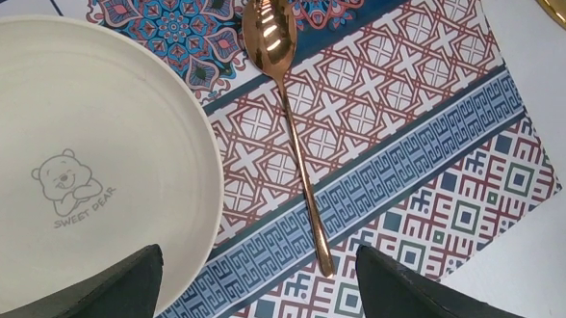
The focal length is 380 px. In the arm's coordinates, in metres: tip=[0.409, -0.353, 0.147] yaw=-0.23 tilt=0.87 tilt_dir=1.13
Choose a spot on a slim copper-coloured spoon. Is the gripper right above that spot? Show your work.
Slim copper-coloured spoon: at (270, 23)
Where the gripper would land: (222, 229)
Error right in the picture ≈ 0.033 m
Error up in the picture ≈ 0.138 m
Picture right, in the arm's axes = (cos(yaw), sin(yaw)) = (cos(-0.23), sin(-0.23)) = (0.974, -0.228)
Picture up, in the arm's axes = (-sin(yaw), cos(yaw)) = (0.228, 0.974)
Move = error right × picture right + error up × picture up = 0.033 × (0.974, -0.228) + 0.138 × (0.228, 0.974) = (0.064, 0.127) m
Goal = tip + move = (0.409, -0.353) + (0.064, 0.127) = (0.473, -0.226) m
Distance to move = √(0.064² + 0.127²) = 0.142 m
Lined up (within 0.02 m)? 0.142 ≥ 0.02, so no
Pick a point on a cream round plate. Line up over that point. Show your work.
Cream round plate: at (85, 153)
Where the gripper would land: (222, 229)
Error right in the picture ≈ -0.089 m
Error up in the picture ≈ 0.051 m
Picture right, in the arm's axes = (cos(yaw), sin(yaw)) = (cos(-0.23), sin(-0.23)) = (0.974, -0.228)
Picture up, in the arm's axes = (-sin(yaw), cos(yaw)) = (0.228, 0.974)
Move = error right × picture right + error up × picture up = -0.089 × (0.974, -0.228) + 0.051 × (0.228, 0.974) = (-0.075, 0.070) m
Goal = tip + move = (0.409, -0.353) + (-0.075, 0.070) = (0.334, -0.283) m
Distance to move = √((-0.075)² + 0.070²) = 0.103 m
Lined up before moving (within 0.02 m)? 0.103 ≥ 0.02, so no
